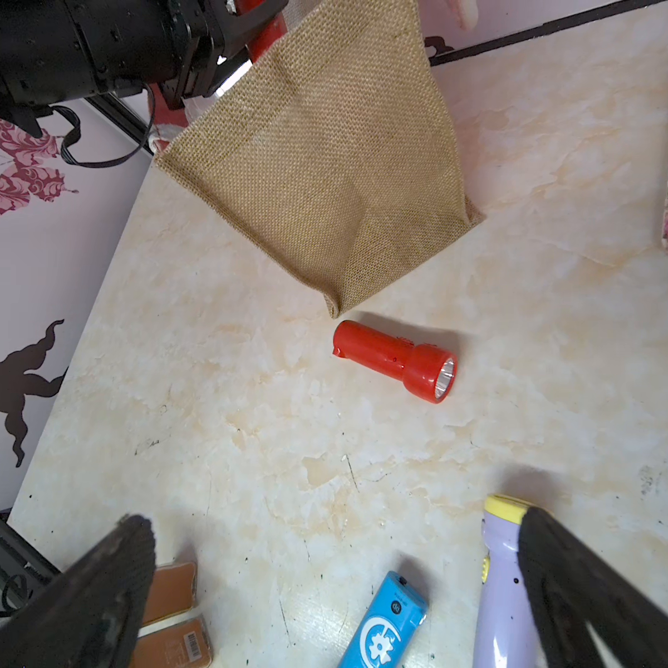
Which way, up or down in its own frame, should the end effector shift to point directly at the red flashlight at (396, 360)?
Move the gripper down.
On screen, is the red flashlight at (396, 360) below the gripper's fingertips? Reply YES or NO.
NO.
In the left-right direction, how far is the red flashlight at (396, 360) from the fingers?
Probably 53 millimetres to the right.
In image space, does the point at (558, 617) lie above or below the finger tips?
The point at (558, 617) appears below the finger tips in the picture.
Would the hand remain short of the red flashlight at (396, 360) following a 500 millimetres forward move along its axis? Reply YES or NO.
NO
